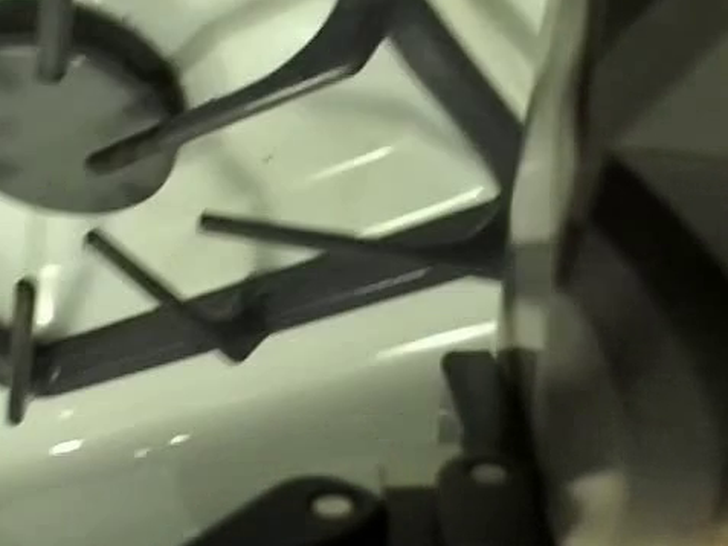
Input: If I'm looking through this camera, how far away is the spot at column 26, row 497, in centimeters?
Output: Somewhere near 56.9 centimeters.
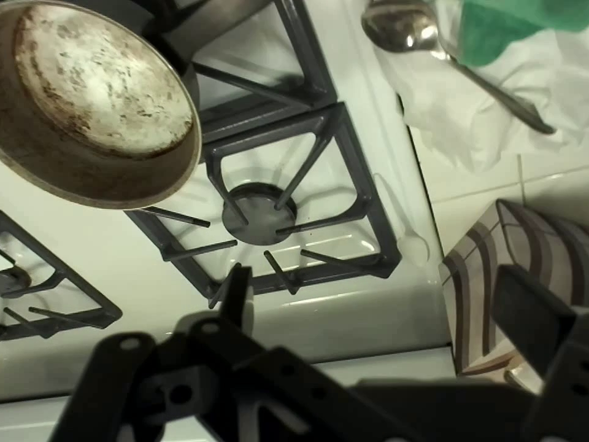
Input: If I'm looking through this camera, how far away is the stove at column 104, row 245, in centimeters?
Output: Somewhere near 55.5 centimeters.
